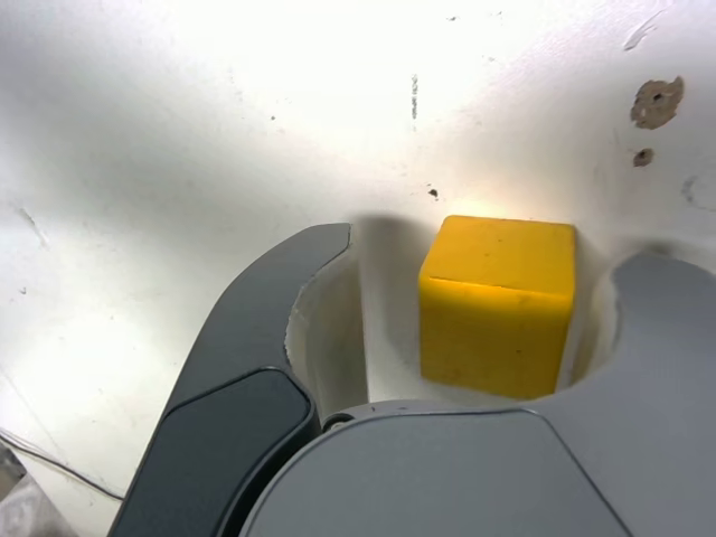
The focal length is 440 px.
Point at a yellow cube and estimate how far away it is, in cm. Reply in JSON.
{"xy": [496, 284], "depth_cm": 11.4}
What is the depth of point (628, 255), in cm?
13.5
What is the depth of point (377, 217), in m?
0.161
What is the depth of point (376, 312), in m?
0.186
